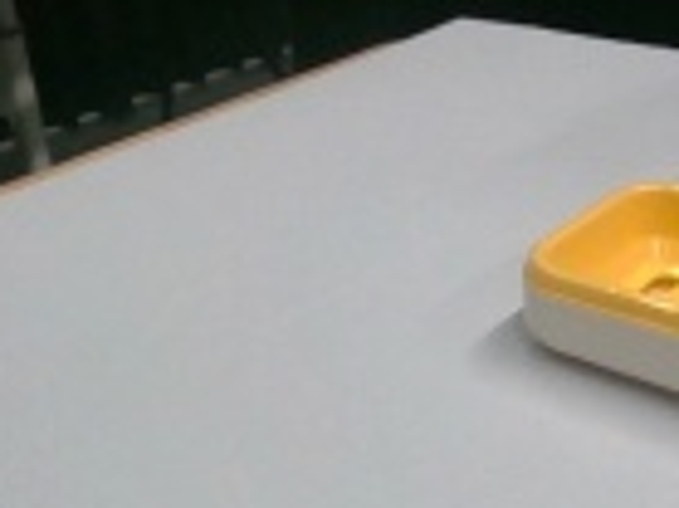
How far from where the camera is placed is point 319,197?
0.52 m

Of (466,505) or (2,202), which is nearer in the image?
(466,505)

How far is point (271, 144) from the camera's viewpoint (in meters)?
0.59

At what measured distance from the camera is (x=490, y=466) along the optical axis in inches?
12.66

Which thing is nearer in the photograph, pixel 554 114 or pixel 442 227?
pixel 442 227

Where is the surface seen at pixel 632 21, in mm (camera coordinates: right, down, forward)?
(288, -227, 1029)

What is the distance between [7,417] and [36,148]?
163.7cm

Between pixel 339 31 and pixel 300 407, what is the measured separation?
3.959 ft

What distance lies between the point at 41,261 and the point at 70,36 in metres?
1.99

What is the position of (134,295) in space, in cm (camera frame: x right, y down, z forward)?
(-8.5, 1.7, 44.6)

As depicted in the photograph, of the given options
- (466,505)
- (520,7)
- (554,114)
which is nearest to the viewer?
(466,505)

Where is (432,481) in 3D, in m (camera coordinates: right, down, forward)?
(0.028, 0.068, 0.318)

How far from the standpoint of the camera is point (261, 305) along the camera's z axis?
427 millimetres

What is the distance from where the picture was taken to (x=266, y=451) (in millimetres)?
339

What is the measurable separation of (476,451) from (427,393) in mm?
36

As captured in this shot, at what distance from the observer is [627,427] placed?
332mm

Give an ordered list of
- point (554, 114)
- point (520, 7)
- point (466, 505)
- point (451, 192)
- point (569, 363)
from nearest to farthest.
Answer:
point (466, 505)
point (569, 363)
point (451, 192)
point (554, 114)
point (520, 7)

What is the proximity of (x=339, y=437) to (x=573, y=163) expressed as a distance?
0.25m

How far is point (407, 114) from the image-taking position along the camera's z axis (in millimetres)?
622

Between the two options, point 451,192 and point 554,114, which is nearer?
point 451,192

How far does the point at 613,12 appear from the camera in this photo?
1049 millimetres

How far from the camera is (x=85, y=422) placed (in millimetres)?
363

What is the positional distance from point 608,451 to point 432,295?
0.12 metres
